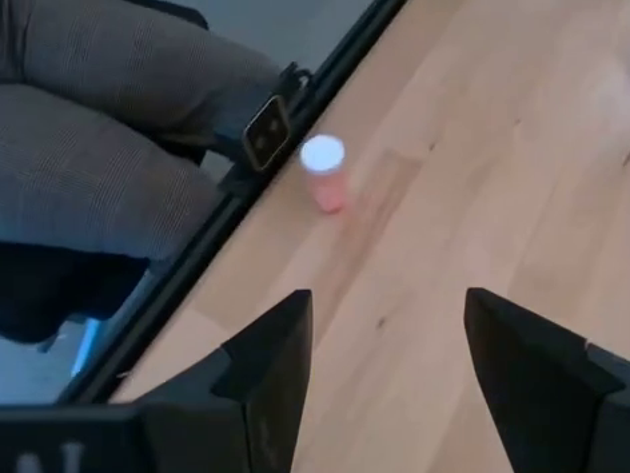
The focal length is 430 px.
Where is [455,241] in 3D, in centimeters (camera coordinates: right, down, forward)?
(10.1, 0.3, 29.9)

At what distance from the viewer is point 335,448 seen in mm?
254

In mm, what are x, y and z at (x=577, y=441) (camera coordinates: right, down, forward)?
(41, 32, 62)

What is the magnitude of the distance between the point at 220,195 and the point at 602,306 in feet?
0.918

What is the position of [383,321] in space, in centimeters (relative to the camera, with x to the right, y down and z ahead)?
(4.6, 5.6, 28.2)

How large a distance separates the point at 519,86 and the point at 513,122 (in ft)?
0.134

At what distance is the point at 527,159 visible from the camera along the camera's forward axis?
0.319 m

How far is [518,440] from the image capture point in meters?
0.083

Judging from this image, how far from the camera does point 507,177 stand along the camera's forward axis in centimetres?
31.5

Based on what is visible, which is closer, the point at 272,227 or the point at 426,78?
the point at 272,227

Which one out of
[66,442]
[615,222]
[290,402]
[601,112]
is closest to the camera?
[66,442]

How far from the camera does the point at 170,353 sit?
29.4 centimetres

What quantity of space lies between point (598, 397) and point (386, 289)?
0.235 meters

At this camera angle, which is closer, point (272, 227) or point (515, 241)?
point (515, 241)

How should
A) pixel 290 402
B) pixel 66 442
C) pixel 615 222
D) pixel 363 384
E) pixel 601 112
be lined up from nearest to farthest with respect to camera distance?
1. pixel 66 442
2. pixel 290 402
3. pixel 363 384
4. pixel 615 222
5. pixel 601 112

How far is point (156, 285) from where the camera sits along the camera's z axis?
31.3 centimetres

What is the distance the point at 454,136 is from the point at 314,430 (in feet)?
0.785

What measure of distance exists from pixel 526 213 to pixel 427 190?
0.074 m

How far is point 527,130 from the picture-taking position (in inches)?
13.02

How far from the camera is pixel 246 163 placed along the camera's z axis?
315mm

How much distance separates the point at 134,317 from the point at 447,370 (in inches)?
8.34

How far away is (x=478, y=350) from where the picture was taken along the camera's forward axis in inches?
4.06

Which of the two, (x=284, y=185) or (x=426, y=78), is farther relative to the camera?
(x=426, y=78)
